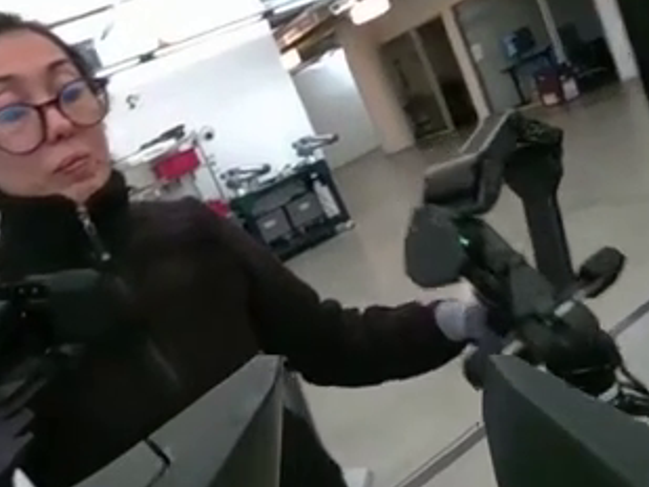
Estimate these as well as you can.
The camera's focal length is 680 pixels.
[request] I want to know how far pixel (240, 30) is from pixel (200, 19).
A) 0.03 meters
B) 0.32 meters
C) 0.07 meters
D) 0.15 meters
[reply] B
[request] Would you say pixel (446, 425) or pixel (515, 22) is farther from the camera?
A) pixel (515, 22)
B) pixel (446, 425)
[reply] A
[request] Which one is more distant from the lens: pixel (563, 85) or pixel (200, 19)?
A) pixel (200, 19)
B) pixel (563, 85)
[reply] B
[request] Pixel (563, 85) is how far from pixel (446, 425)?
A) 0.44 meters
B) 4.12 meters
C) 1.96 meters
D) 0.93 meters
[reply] B
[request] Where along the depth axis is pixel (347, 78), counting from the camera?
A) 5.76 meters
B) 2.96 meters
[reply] A
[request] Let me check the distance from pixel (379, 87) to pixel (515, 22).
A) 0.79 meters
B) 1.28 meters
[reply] B
